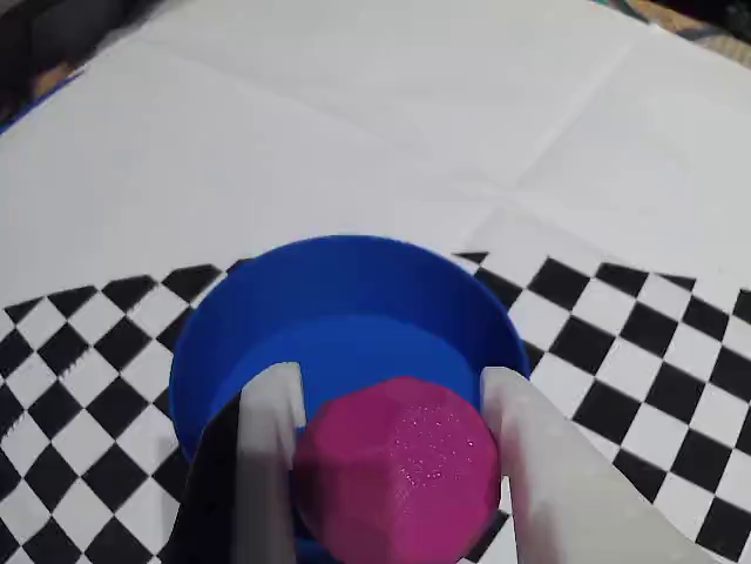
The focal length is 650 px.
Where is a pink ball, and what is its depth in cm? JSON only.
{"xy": [397, 470], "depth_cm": 9.0}
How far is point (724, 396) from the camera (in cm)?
21.3
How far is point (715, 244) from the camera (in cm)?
26.3
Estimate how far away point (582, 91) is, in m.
0.338
